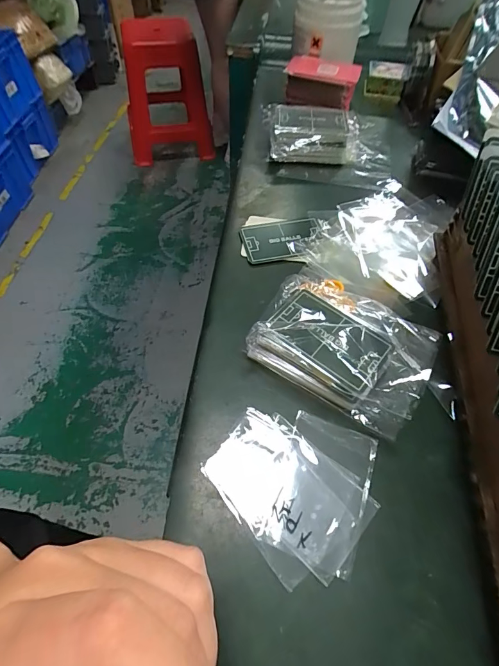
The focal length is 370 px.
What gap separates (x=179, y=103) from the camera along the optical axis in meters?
2.152

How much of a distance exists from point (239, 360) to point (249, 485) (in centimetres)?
9.3

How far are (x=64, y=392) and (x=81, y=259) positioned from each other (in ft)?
1.870

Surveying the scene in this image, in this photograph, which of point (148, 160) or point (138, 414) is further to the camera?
point (148, 160)

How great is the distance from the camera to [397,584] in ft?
0.687

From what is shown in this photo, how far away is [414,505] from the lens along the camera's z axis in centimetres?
23.2

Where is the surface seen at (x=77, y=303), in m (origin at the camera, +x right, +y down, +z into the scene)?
(-0.603, -0.103, 1.286)

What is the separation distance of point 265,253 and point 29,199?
67.80 inches

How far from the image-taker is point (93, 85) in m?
2.324

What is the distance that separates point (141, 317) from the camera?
49.13 inches

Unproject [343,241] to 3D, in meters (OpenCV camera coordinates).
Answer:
(0.092, -0.090, 0.360)

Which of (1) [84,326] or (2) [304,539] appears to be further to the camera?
(1) [84,326]

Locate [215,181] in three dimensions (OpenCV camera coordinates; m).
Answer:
(-0.157, -0.709, 1.709)

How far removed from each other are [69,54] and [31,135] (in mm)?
671

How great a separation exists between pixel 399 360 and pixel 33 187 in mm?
1959

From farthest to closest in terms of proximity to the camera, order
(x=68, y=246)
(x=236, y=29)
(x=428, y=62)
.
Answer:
(x=68, y=246), (x=236, y=29), (x=428, y=62)

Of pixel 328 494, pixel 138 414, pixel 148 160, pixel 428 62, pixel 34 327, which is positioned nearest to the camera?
pixel 328 494

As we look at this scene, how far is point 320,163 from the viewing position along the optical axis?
1.449 feet

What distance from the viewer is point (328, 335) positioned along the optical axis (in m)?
0.272

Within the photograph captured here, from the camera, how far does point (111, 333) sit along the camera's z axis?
1.211 m

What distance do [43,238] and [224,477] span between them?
5.391ft

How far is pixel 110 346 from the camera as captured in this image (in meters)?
1.180

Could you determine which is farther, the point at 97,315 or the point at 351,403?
the point at 97,315
